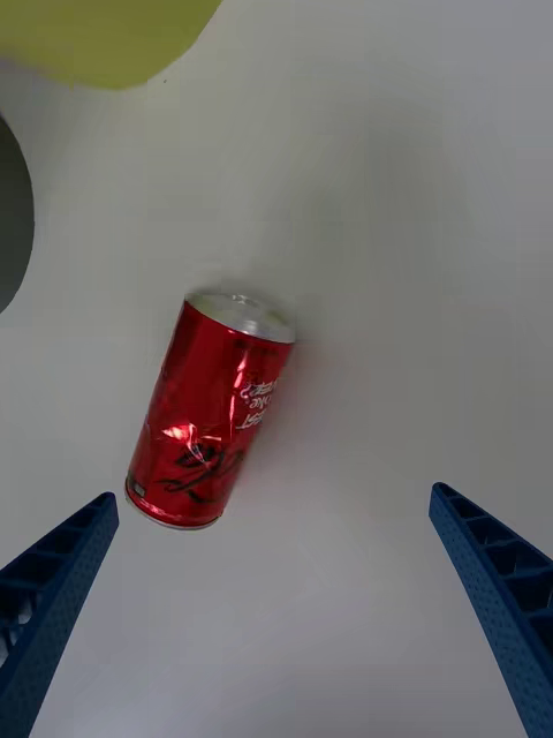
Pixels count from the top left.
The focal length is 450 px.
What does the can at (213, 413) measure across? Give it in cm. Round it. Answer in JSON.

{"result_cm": 5}

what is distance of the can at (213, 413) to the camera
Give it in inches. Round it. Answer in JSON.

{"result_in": 7}

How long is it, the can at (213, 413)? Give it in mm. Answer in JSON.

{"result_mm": 116}

